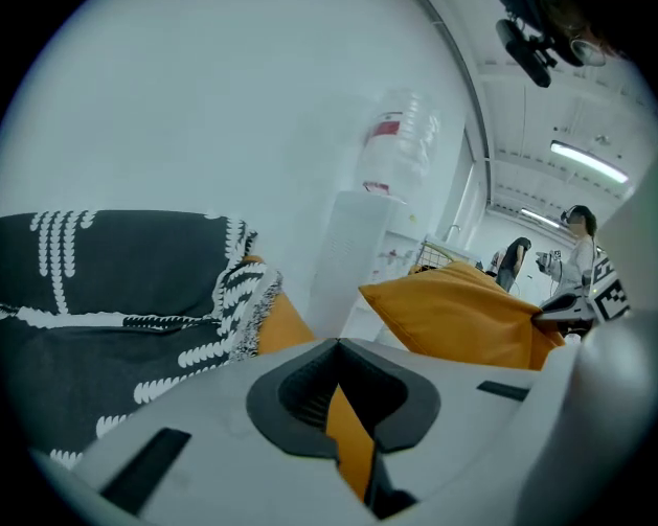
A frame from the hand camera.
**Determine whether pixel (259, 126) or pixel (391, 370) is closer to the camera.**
pixel (391, 370)

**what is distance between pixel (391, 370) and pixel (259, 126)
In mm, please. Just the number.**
603

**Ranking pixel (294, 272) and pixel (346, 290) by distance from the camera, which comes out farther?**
pixel (294, 272)

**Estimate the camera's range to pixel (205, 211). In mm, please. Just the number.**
387

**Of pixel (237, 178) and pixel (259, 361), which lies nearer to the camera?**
pixel (259, 361)

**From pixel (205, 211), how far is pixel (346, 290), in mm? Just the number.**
525

